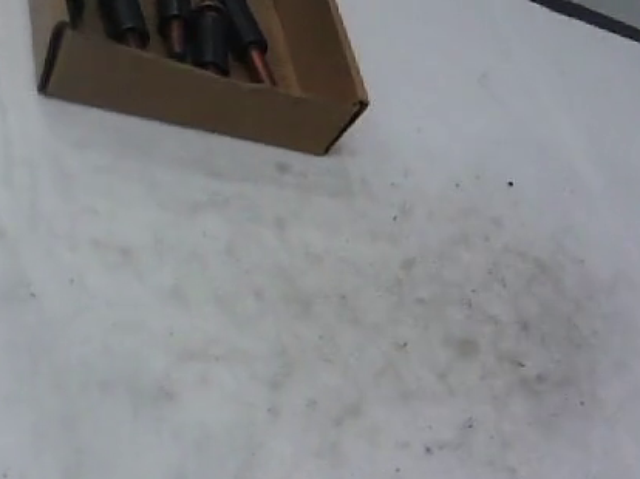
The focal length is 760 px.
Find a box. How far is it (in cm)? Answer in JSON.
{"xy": [207, 101], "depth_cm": 35.2}
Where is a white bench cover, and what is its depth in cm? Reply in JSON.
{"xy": [469, 309], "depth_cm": 40.2}
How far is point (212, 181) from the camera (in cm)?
35.5
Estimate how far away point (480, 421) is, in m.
0.363
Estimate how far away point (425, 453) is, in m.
0.334
